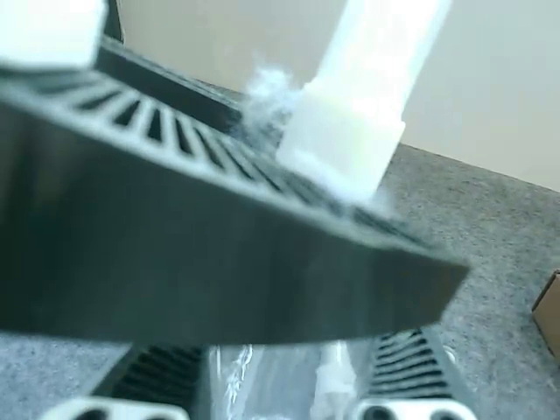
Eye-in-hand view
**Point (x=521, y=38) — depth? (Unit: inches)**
14.3 inches

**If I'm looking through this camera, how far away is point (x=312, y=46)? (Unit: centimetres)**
49.0 centimetres

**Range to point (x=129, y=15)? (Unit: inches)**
26.0 inches

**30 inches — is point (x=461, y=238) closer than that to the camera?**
yes

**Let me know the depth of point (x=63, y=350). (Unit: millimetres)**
231 millimetres

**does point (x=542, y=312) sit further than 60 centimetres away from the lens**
no

